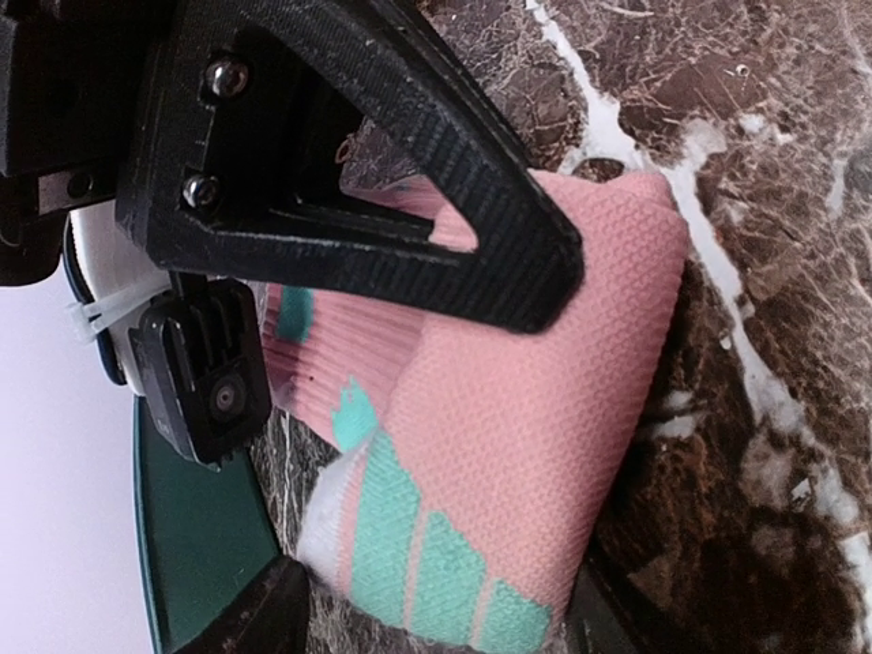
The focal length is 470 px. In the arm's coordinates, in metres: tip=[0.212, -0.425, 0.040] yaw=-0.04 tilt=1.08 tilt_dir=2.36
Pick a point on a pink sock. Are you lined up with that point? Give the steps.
Pink sock: pixel (483, 436)
Where the gripper would land, going straight down: (435, 576)
Offset right in the picture ≈ 0.025 m
Offset up in the picture ≈ 0.032 m
Picture right, in the arm's axes = (cos(yaw), sin(yaw)) = (cos(-0.04), sin(-0.04)) = (0.999, -0.040)
Picture up, in the arm's axes = (-sin(yaw), cos(yaw)) = (0.040, 0.999)
Move = offset right × picture right + offset up × picture up = 0.025 × (0.999, -0.040) + 0.032 × (0.040, 0.999) = (0.026, 0.031) m
New position = tip + move = (0.212, -0.425) + (0.026, 0.031) = (0.238, -0.394) m
Distance to move = √(0.026² + 0.031²) = 0.040 m
Lined up (within 0.02 m)? 0.040 ≥ 0.02, so no
